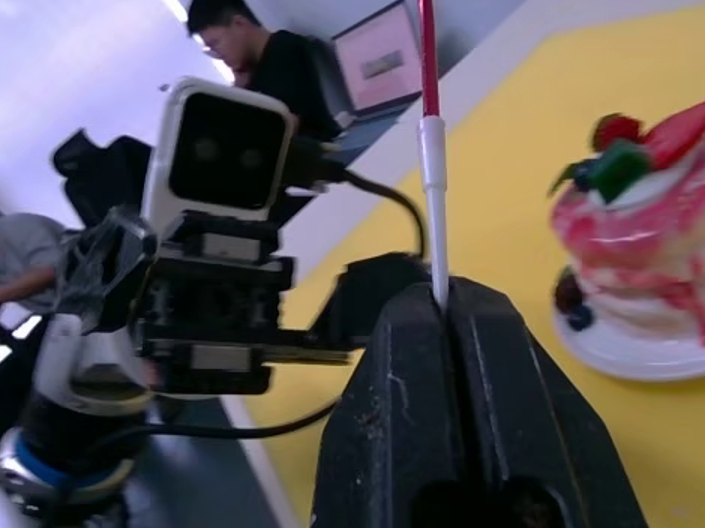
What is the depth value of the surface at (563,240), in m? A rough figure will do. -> about 0.26 m
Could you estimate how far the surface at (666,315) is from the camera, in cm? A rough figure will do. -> about 25 cm
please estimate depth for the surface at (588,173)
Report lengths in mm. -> about 253 mm
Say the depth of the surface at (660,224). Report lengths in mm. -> about 226 mm
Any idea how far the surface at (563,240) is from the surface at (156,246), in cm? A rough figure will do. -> about 17 cm
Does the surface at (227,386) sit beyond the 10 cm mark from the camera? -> yes
